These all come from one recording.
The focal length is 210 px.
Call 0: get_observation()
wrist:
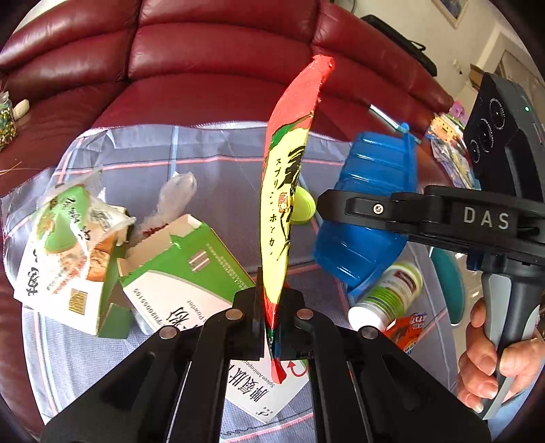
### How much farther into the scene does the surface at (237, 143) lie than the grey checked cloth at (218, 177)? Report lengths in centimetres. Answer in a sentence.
Subtracting the depth of the grey checked cloth at (218, 177) from that of the surface at (237, 143) gives 4.3cm.

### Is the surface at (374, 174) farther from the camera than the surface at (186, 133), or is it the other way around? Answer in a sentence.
Comparing how far the surface at (374, 174) and the surface at (186, 133) are from the camera, the farther is the surface at (186, 133).

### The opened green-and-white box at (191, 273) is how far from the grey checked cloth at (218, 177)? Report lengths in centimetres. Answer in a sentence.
The opened green-and-white box at (191, 273) lies at a distance from the grey checked cloth at (218, 177) of about 15.8cm.

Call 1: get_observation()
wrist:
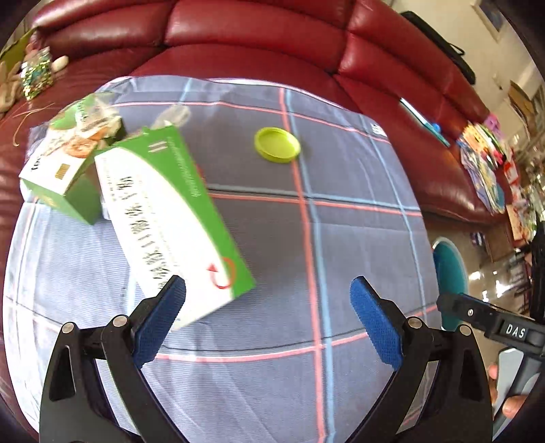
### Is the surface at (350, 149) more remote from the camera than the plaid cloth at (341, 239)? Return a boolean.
True

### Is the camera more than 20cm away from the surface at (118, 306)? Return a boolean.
False

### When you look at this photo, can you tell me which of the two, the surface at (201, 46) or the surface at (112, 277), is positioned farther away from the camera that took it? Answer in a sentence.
Given the surface at (201, 46) and the surface at (112, 277), the farther one from the lens is the surface at (201, 46).

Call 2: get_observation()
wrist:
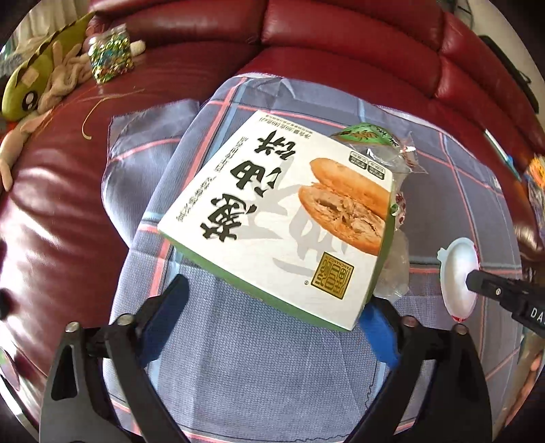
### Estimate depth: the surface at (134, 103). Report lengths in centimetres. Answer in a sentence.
From where the picture was taken, the surface at (134, 103) is about 26.1cm away.

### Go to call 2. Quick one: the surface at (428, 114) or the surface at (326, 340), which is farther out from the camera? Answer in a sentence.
Between the surface at (428, 114) and the surface at (326, 340), the one that lies farther from the camera is the surface at (428, 114).

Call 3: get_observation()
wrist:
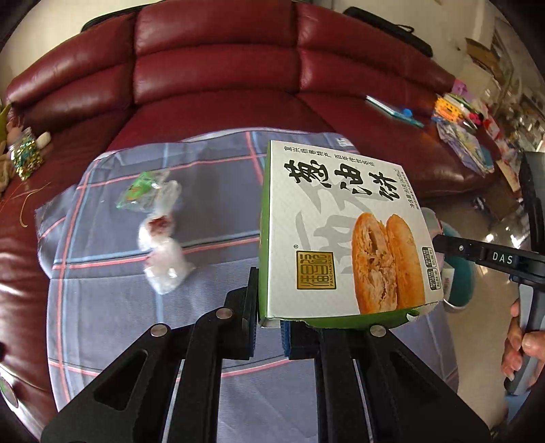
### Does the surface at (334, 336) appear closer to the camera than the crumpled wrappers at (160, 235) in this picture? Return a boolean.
True

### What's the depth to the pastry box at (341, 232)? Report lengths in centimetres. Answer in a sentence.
In this image, the depth of the pastry box at (341, 232) is roughly 8.9cm.

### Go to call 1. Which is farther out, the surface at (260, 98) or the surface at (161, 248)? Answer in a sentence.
From the camera's viewpoint, the farther of the surface at (260, 98) and the surface at (161, 248) is the surface at (260, 98).

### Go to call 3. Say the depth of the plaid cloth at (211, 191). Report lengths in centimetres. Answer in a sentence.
The estimated depth of the plaid cloth at (211, 191) from the camera is 30.8cm.

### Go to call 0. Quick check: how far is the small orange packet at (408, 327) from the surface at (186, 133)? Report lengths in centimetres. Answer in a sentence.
The distance of the small orange packet at (408, 327) from the surface at (186, 133) is about 36.9cm.

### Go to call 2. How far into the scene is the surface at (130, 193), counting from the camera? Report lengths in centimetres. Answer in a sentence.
The z-distance from the camera to the surface at (130, 193) is 19.5cm.

